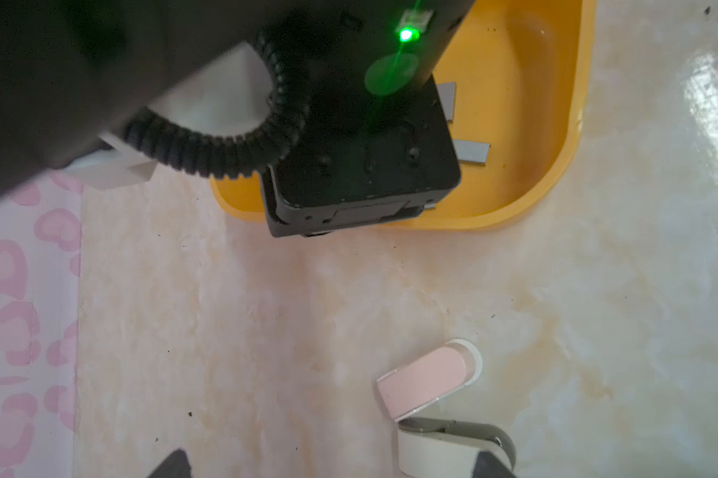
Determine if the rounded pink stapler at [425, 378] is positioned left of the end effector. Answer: No.
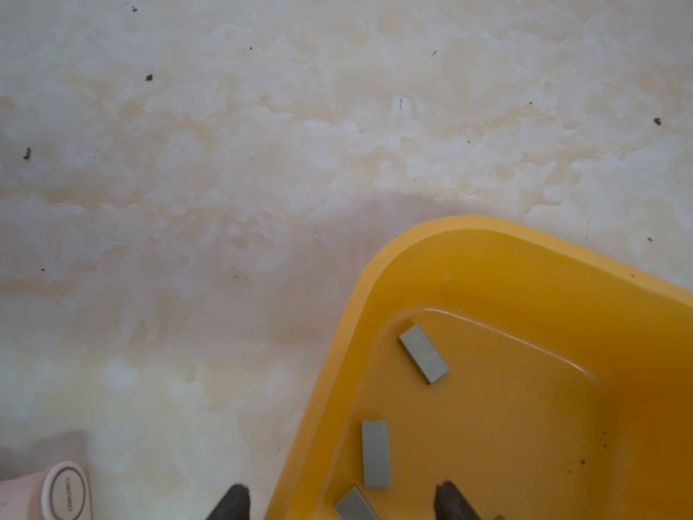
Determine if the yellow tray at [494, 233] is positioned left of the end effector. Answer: No.
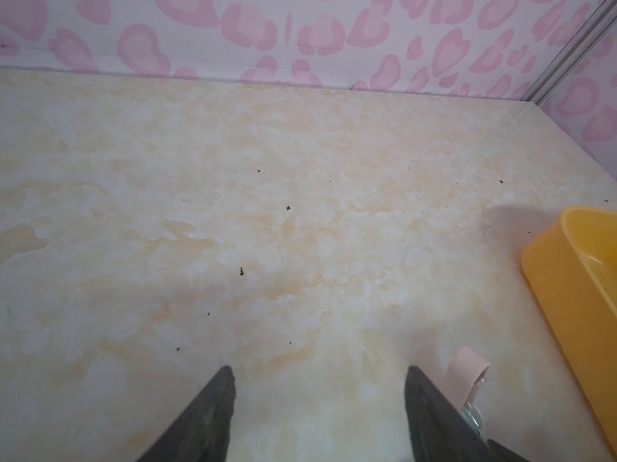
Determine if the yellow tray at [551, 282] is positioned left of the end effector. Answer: No.
